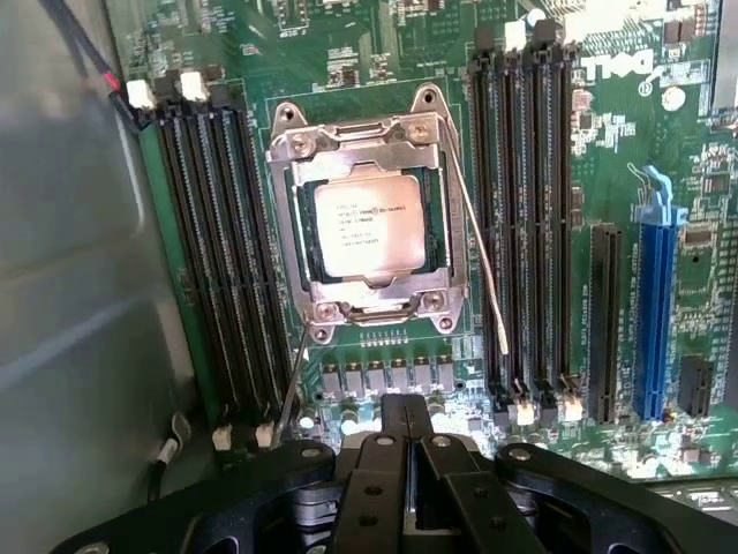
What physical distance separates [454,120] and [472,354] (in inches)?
4.02

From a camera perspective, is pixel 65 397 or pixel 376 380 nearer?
pixel 65 397

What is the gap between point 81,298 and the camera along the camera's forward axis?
0.491 ft

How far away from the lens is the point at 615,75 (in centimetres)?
17.2

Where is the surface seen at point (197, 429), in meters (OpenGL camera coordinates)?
(-0.082, -0.071, -0.217)

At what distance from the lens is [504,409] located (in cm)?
19.6

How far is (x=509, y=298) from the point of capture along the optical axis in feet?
0.642

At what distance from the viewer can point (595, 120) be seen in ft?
0.582

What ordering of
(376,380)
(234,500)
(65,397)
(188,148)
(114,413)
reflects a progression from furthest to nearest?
(376,380) > (188,148) > (114,413) > (65,397) > (234,500)

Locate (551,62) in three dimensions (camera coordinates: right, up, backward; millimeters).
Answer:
(67, 80, -164)

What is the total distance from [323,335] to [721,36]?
0.636ft

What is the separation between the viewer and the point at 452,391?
21.4 centimetres

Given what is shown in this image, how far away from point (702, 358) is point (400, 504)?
0.191 meters

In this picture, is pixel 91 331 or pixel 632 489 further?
pixel 91 331

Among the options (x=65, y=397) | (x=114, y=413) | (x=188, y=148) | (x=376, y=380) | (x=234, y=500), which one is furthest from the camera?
(x=376, y=380)

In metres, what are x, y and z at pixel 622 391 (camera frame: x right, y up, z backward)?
(0.119, -0.051, -0.210)

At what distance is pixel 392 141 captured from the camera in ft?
0.585

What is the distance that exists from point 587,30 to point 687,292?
0.385ft

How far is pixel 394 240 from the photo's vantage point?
0.187 m

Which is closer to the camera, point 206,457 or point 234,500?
point 234,500

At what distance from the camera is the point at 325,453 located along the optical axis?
0.339 feet

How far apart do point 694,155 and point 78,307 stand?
23.6 centimetres

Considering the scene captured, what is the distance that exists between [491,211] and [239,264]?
0.109 meters
